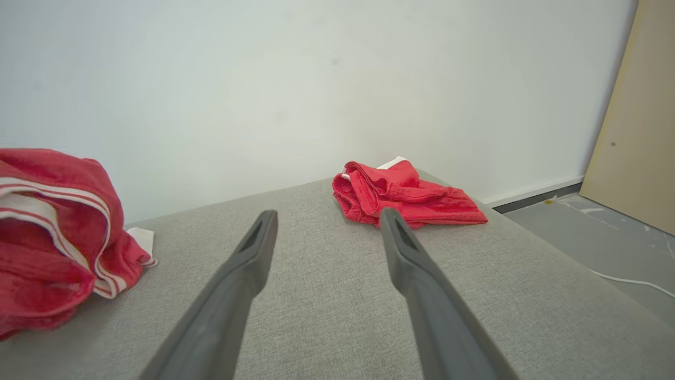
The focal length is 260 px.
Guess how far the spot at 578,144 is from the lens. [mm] 850
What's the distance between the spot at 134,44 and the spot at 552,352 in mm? 732
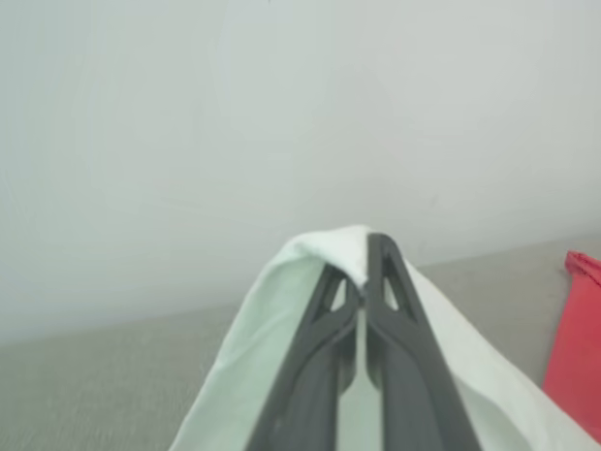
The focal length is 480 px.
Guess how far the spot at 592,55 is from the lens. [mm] 551
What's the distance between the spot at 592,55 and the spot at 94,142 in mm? 592
